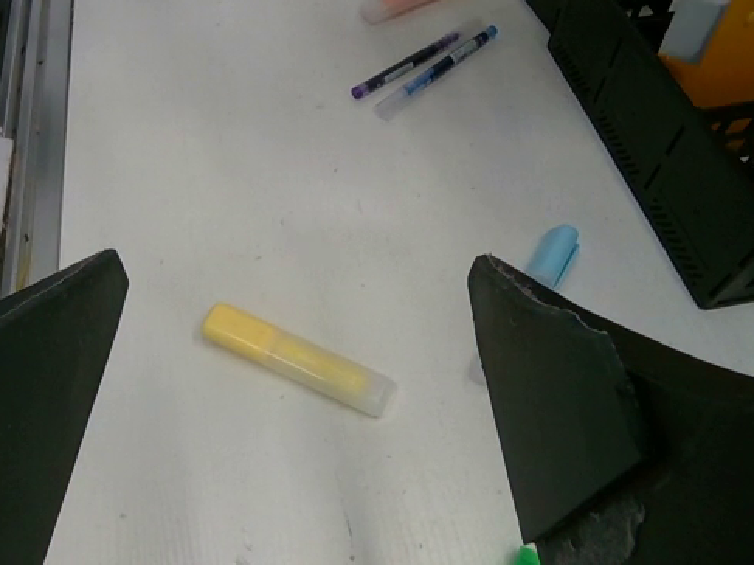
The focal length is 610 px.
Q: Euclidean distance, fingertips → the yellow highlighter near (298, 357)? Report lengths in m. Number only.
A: 0.214
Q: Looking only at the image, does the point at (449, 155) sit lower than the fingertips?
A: no
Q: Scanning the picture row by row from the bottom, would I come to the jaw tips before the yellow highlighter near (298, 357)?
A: no
